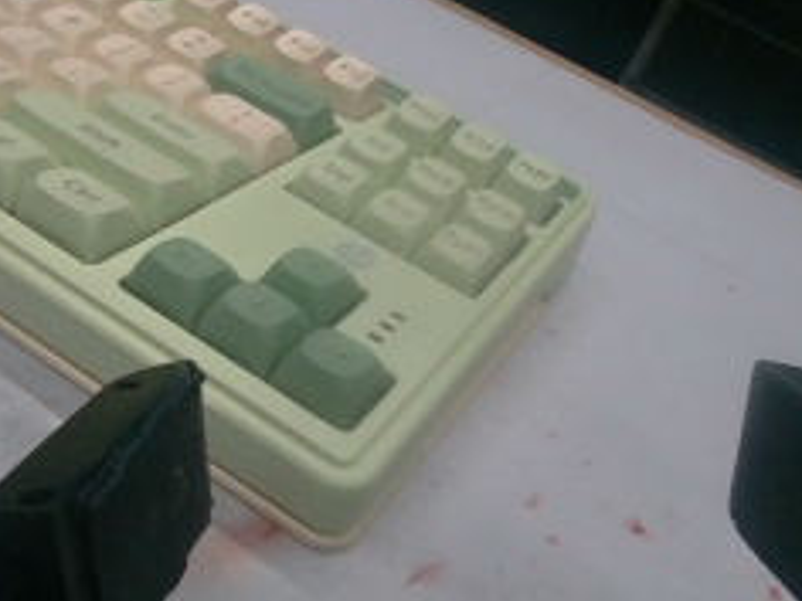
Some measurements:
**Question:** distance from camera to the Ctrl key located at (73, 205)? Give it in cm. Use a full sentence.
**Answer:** In camera coordinates, the Ctrl key located at (73, 205) has a depth of 15.1 cm.

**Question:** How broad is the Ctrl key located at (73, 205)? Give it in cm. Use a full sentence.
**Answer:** To grasp the Ctrl key located at (73, 205), the gripper must open about 2.1 cm.

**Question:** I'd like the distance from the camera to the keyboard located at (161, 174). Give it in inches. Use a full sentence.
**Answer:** The distance between the lens and the keyboard located at (161, 174) is 6.5 in.

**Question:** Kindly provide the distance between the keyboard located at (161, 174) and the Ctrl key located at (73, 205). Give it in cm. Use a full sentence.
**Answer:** The Euclidean distance from the keyboard located at (161, 174) to the Ctrl key located at (73, 205) measures 2.3 cm.

